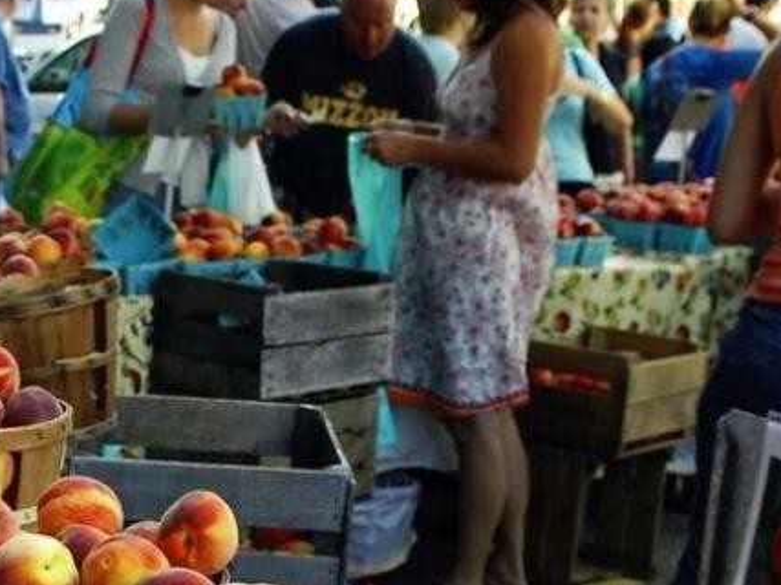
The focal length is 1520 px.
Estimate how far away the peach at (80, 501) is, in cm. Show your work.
Opposite edges: (35, 507), (122, 506)
Physical size ≈ 10.6 cm
Size in pixels = √((122 - 35)² + (507 - 506)²) = 87 px
Depth = focal length · physical size / size in pixels = 1520 · 10.6 / 87 = 185.2 cm
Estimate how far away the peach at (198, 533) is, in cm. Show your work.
Opposite edges: (203, 489), (203, 575)
Physical size ≈ 9.7 cm
Size in pixels = 575 - 489 = 86 px
Depth = focal length · physical size / size in pixels = 1520 · 9.7 / 86 = 171.4 cm
